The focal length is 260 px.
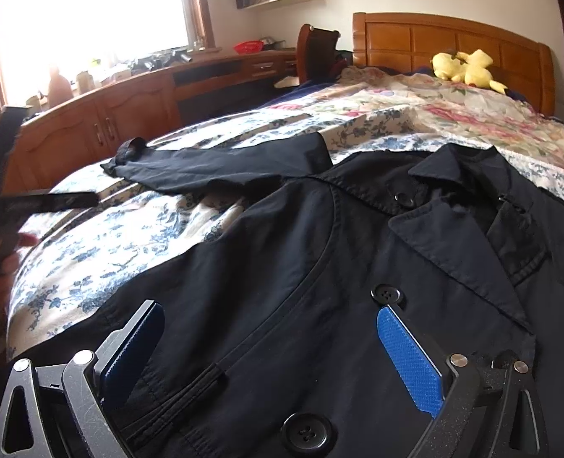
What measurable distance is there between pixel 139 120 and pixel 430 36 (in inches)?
68.63

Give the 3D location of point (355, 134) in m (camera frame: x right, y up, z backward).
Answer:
(0.143, 0.181, -0.461)

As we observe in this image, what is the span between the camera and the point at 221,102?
4.219 feet

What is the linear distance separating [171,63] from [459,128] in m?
1.366

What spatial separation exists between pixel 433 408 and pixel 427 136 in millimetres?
536

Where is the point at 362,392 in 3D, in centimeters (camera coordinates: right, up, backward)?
(4.2, -8.3, -10.8)

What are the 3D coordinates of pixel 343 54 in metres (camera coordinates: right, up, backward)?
(0.448, 1.229, -1.489)

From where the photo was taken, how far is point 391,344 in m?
0.095

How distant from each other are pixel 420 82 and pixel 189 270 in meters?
1.434

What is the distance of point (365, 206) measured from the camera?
245 mm

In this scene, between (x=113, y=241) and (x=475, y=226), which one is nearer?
(x=475, y=226)

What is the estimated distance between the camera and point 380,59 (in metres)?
1.357

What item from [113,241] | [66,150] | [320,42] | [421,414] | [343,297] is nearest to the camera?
[421,414]

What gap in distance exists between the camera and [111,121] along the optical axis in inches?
31.83

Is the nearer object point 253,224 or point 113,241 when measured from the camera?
point 253,224

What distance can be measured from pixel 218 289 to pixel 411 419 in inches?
5.49

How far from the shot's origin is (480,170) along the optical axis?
278mm

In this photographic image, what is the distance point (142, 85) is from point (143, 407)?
1.172m

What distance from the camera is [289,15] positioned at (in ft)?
5.125

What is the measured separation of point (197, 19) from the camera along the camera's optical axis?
51.72 inches

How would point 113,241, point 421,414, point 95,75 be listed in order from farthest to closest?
1. point 95,75
2. point 113,241
3. point 421,414

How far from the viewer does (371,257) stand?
0.196 m

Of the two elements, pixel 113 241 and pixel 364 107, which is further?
pixel 364 107
